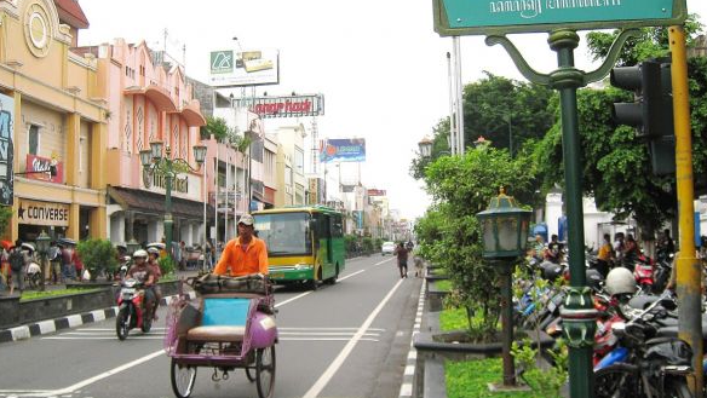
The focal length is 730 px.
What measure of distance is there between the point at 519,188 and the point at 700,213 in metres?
27.4

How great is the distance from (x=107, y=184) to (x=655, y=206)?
22767mm

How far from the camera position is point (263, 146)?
58367mm

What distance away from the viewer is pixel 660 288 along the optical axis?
13.9 metres

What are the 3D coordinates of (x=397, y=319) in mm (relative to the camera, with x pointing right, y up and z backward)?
(927, -2549, -15402)

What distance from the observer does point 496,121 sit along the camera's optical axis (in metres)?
35.1

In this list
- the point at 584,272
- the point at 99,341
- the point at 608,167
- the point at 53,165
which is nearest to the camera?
the point at 584,272

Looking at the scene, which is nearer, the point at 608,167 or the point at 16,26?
the point at 608,167

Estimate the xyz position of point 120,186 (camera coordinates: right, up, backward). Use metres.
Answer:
(-10.36, 0.54, -32.01)

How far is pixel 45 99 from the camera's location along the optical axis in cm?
2654

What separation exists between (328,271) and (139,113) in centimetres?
1454

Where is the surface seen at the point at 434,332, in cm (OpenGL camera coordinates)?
(106, -176, -967)

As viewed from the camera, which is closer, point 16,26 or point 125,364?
point 125,364

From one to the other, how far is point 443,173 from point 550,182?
11.7 m

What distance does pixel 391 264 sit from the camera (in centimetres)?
5066

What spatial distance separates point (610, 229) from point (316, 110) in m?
36.4

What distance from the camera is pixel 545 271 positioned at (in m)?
11.8

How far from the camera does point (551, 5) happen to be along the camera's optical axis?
12.1 feet

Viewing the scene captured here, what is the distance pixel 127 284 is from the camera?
12.5 metres

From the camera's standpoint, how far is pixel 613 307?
7.16 m

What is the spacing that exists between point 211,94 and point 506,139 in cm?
2631

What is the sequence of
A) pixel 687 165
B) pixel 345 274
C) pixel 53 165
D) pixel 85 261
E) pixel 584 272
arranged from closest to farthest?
pixel 584 272 < pixel 687 165 < pixel 85 261 < pixel 53 165 < pixel 345 274
